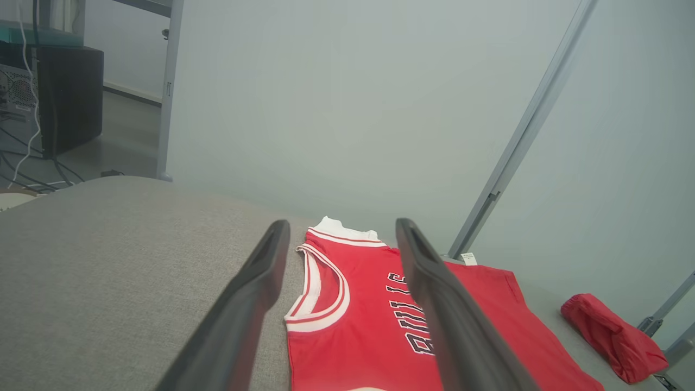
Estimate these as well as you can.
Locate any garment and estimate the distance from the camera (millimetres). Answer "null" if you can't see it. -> [374, 332], 305 mm
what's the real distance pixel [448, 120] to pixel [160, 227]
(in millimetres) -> 727 mm
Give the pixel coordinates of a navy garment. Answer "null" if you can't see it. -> null
